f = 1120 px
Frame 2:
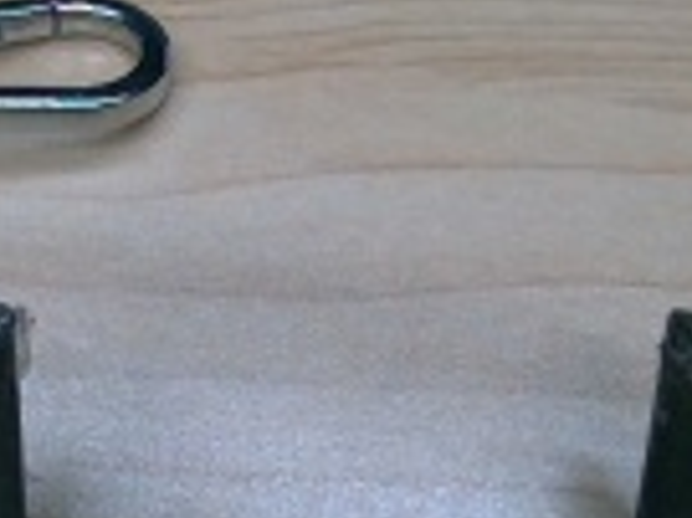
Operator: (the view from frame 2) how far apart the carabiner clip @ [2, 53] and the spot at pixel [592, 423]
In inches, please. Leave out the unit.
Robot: 3.2
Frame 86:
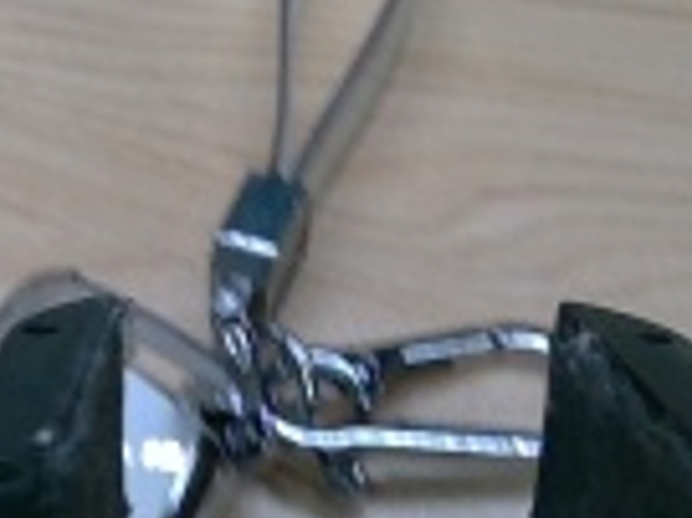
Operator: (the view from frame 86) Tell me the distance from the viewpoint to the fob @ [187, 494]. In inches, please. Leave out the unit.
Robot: 4.9
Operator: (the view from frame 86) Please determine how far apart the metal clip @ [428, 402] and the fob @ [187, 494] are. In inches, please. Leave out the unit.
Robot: 1.6
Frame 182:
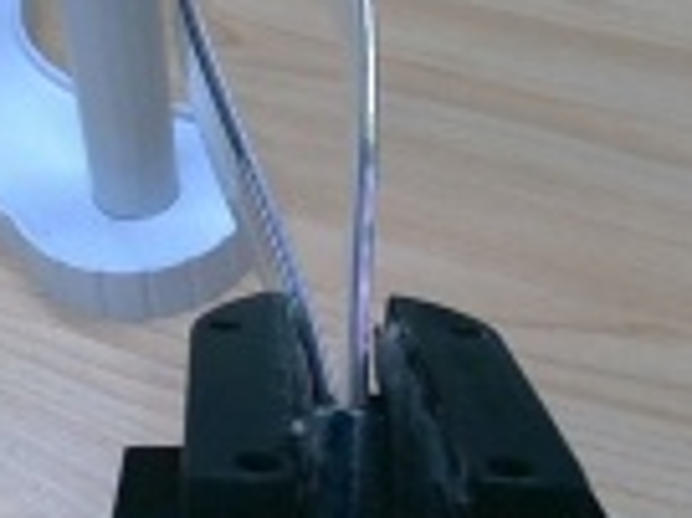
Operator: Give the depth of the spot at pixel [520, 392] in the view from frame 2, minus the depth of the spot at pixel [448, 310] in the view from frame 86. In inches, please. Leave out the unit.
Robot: -1.7
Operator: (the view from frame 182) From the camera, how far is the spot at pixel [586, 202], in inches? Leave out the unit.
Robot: 10.9
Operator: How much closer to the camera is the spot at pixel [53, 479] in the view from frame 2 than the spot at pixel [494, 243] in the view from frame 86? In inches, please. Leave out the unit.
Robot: 2.4
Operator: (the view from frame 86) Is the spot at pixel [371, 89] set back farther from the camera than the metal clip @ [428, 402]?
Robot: yes
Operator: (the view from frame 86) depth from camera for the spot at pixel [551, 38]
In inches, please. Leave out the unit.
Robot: 7.7
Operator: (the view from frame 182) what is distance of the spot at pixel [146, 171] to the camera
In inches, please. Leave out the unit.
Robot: 9.6
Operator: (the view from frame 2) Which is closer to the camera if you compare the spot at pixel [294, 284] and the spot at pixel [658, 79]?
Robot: spot at pixel [294, 284]
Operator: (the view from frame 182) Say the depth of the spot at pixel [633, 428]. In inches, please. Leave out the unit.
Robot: 9.1
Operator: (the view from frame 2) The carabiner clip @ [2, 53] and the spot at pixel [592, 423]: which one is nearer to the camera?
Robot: spot at pixel [592, 423]
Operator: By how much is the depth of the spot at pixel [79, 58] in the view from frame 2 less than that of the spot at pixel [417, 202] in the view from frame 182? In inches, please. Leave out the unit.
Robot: 5.4
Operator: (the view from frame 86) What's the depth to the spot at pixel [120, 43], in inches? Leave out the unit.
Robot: 7.6
